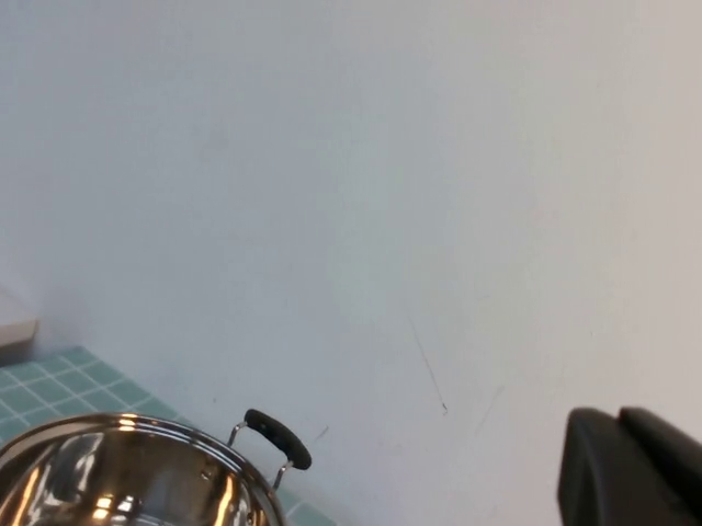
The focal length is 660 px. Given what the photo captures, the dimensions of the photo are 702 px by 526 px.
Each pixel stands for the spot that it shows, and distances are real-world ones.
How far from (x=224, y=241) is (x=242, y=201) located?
2.26 inches

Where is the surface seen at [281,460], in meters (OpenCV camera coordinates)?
(-0.079, 0.216, 0.782)

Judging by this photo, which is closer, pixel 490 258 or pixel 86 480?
pixel 86 480

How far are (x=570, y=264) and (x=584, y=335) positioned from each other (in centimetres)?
6.9

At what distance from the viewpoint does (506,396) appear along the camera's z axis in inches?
26.35

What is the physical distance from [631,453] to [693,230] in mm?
524

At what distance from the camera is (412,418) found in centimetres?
72.2

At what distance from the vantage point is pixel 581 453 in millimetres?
106

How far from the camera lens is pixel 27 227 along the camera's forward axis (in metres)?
0.908

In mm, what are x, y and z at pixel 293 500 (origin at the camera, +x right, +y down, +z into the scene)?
(-65, 261, 782)

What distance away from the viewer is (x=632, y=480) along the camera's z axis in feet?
0.293

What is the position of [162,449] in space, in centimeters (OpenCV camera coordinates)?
(-15.8, 14.6, 56.7)

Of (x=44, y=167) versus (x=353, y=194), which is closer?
(x=353, y=194)

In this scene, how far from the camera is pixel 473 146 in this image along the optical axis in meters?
0.620

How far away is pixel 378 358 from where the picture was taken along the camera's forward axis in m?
0.724

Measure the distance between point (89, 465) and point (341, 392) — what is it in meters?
0.293

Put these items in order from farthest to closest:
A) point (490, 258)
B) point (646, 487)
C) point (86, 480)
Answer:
point (490, 258)
point (86, 480)
point (646, 487)

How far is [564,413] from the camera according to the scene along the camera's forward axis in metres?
0.647

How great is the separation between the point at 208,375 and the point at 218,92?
0.344 metres

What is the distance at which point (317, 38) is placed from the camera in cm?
66.3

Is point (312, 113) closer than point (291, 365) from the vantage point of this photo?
Yes

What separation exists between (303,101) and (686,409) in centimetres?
46.6

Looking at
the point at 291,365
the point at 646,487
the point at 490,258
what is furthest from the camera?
the point at 291,365
